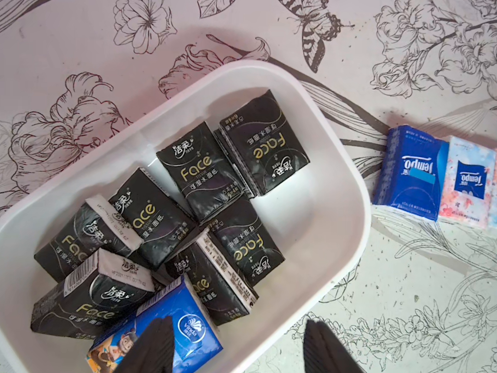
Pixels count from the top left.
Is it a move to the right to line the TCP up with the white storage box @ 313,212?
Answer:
Yes.
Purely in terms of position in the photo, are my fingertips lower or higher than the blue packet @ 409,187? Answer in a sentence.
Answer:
In the photo, the fingertips appear lower than the blue packet @ 409,187.
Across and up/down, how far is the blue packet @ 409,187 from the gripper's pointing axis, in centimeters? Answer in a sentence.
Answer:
Move the gripper 14.9 cm right and 4.0 cm down.
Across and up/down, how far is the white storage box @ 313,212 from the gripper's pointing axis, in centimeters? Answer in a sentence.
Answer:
Go 6.7 cm right and 6.5 cm down.
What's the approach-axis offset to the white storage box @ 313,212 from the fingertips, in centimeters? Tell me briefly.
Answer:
16.0 cm along the approach axis.
